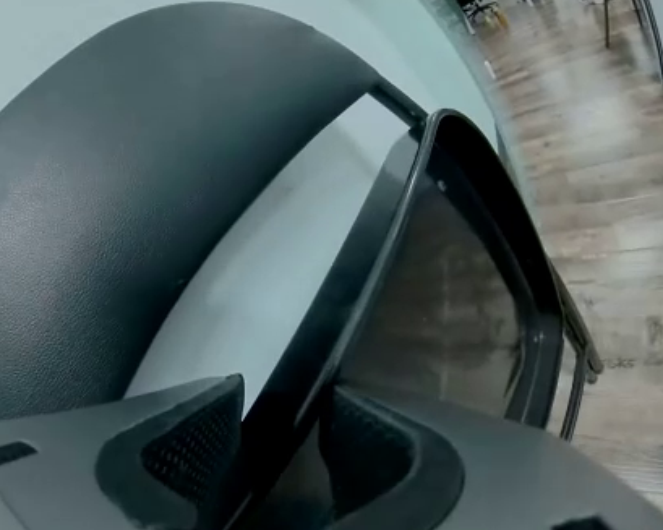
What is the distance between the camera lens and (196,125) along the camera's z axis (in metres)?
0.122

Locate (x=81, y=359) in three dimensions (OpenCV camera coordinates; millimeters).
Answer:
(-125, 51, 81)

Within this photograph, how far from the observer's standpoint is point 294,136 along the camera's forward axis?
6.34 inches

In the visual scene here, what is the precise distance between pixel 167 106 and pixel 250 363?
201mm

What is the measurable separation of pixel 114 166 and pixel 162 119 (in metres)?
0.042

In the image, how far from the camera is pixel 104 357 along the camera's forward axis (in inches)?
3.51

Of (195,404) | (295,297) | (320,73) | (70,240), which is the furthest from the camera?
(295,297)

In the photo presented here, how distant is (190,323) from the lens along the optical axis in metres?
0.162

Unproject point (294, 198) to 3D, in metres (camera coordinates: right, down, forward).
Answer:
(-0.035, -0.065, 0.232)

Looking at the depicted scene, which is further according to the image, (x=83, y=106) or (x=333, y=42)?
(x=333, y=42)

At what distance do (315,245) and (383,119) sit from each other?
9.95 inches

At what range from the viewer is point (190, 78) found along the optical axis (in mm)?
120

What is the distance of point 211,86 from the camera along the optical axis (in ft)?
0.417

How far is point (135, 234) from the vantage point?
103 millimetres

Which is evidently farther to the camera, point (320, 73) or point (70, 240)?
point (320, 73)

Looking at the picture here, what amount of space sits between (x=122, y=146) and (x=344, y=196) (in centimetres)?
22.2

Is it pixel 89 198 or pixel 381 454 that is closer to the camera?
pixel 381 454

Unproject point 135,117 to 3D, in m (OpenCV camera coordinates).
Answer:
(-0.111, -0.089, 0.101)

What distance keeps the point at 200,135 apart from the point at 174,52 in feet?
0.241

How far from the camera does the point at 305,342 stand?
102mm

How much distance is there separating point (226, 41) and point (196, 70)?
4.0cm

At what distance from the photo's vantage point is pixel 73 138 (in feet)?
0.264

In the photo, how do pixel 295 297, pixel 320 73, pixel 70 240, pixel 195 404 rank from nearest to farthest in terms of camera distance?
pixel 195 404 → pixel 70 240 → pixel 320 73 → pixel 295 297
